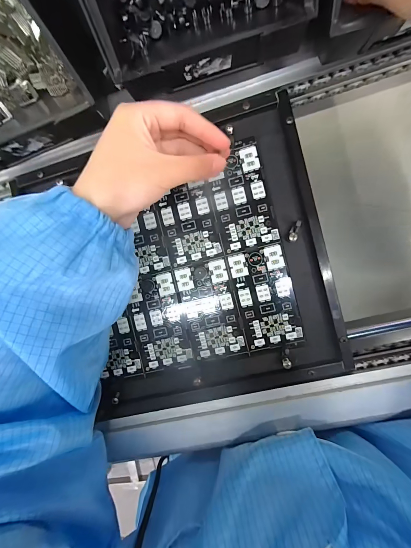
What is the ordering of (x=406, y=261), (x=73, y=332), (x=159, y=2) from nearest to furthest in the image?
(x=73, y=332) → (x=159, y=2) → (x=406, y=261)

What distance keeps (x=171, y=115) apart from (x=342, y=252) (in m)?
0.297

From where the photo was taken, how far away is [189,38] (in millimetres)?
241

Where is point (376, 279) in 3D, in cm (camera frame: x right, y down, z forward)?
(23.1, 0.8, 36.0)

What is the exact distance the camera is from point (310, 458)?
211mm

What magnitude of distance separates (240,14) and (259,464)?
36.6 centimetres

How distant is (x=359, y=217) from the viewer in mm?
351

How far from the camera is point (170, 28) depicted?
236mm

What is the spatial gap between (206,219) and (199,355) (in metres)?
0.140

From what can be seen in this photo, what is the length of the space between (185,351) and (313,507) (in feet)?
0.512

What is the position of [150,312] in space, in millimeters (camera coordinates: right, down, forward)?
(-58, 40, 279)

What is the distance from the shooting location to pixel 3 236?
6.06 inches

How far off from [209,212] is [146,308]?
119 mm

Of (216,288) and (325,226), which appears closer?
(216,288)

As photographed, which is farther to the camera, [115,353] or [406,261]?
[406,261]

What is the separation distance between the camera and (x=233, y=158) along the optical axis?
26.2cm

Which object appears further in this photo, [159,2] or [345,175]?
[345,175]

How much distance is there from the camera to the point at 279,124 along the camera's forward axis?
0.253m

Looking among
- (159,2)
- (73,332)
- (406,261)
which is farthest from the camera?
(406,261)

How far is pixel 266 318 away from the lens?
264mm

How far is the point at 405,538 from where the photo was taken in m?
0.164

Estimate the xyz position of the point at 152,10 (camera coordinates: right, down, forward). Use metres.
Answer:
(-0.046, -0.227, 0.229)

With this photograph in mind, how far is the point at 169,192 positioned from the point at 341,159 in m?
0.233
